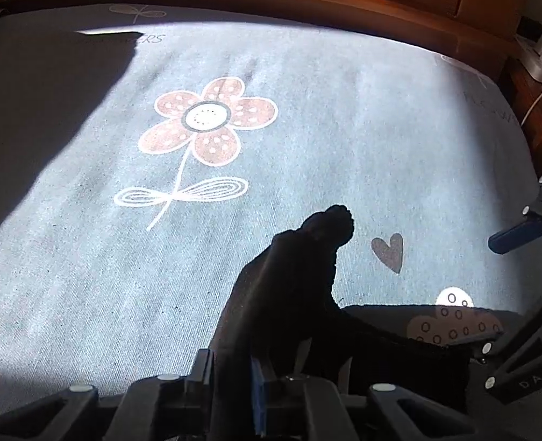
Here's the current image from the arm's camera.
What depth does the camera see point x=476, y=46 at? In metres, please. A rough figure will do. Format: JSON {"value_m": 0.58}
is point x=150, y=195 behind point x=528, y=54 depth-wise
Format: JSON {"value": false}
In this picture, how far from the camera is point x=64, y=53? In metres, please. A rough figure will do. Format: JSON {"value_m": 0.54}
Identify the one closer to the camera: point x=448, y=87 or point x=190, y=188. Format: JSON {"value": "point x=190, y=188"}
